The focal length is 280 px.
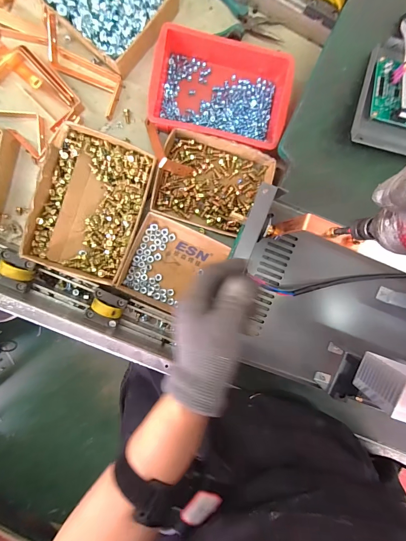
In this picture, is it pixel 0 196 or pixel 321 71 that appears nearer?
pixel 321 71

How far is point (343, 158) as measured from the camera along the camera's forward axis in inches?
15.66

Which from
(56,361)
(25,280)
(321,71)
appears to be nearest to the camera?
(321,71)

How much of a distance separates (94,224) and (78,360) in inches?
41.58

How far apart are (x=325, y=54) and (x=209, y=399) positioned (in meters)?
0.464

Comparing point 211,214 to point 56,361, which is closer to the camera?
point 211,214

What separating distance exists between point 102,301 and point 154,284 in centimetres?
8.8

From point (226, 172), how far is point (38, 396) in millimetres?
1354

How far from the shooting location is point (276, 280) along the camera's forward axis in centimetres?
40.9

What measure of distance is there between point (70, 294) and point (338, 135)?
1.576 feet

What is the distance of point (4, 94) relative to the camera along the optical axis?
435mm

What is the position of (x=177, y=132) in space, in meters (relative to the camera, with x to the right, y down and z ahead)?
(-0.040, -0.213, 0.430)

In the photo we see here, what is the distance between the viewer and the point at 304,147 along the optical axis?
0.394 metres

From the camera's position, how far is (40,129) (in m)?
0.439

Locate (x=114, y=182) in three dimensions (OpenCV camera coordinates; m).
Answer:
(-0.142, -0.141, 0.444)

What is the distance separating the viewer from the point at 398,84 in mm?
362

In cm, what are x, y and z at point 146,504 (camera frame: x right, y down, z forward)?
(-4.6, 19.1, 22.7)

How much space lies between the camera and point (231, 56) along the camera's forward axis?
1.400 ft

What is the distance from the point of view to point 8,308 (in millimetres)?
398

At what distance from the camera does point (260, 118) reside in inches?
18.09

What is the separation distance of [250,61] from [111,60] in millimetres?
211

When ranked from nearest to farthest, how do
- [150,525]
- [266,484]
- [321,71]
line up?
[150,525] → [266,484] → [321,71]
